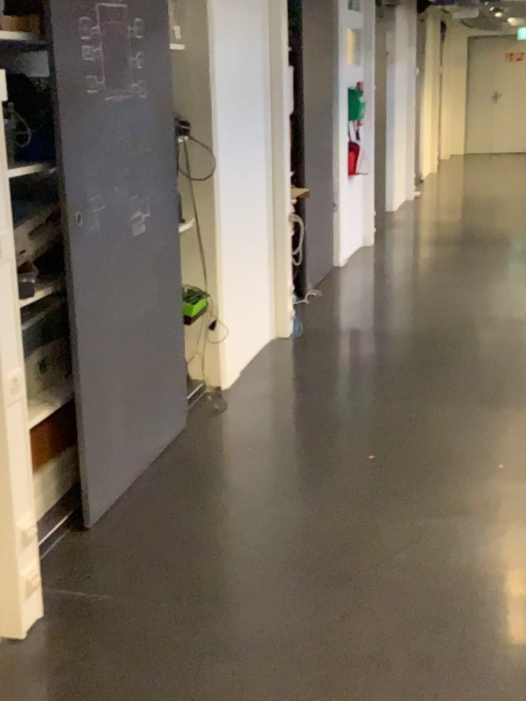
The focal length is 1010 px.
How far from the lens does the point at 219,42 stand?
4.54 meters

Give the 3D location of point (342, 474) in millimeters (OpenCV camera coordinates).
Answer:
(302, 471, 3857)

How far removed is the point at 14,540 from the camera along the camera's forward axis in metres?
2.78

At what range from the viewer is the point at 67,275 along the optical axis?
3227mm

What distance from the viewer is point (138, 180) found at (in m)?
3.75

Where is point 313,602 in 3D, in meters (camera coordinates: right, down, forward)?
(0.15, 0.73, 2.95)

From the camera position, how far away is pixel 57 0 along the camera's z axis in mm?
2972

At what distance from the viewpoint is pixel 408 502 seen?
359 centimetres

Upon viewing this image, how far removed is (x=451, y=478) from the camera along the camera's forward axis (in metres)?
3.78

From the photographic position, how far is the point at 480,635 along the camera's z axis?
2749mm

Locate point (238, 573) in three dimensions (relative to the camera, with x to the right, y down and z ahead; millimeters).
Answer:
(-77, 687, 3126)

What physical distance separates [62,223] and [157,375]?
0.99m

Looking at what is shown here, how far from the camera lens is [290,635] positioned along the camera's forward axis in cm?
278
